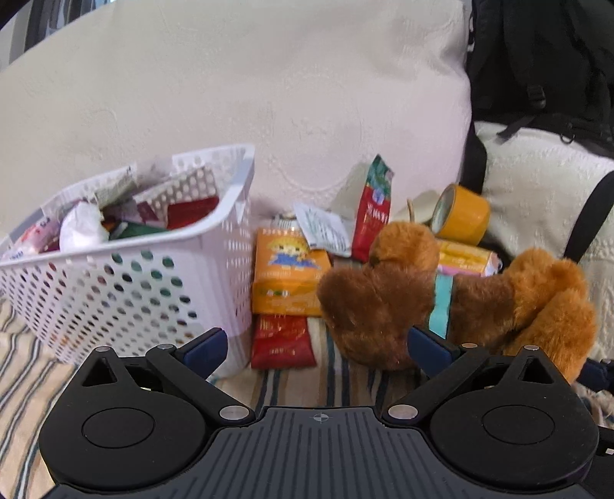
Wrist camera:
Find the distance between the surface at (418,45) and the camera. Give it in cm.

36.7

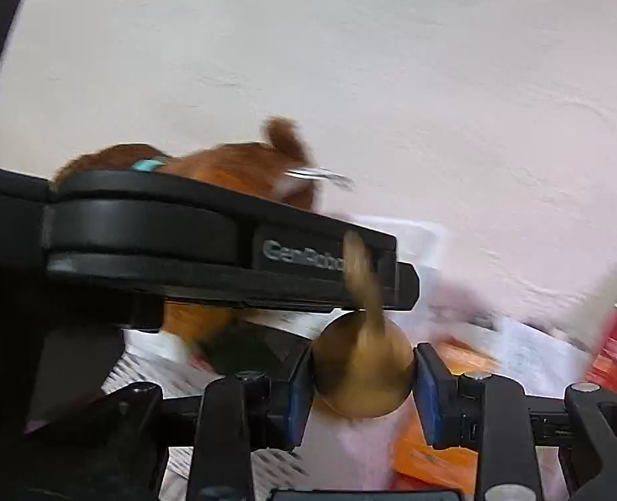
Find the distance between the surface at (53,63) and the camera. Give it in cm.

66.5

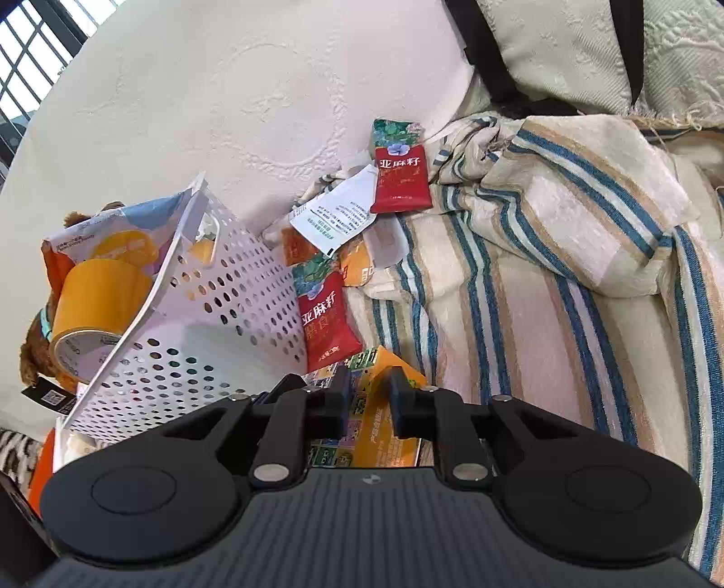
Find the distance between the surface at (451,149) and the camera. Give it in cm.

29.5

